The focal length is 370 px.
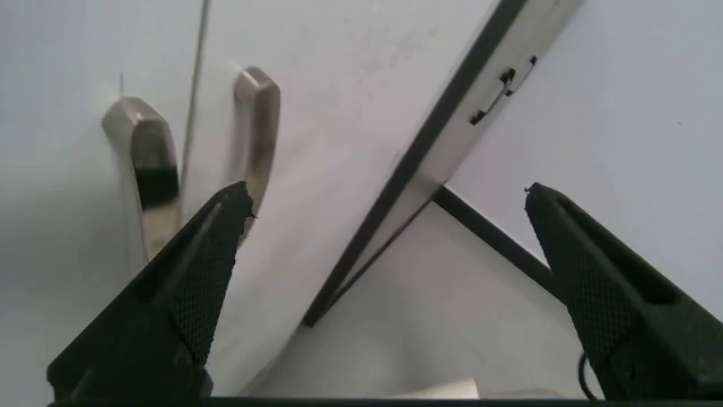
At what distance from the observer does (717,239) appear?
85.4cm
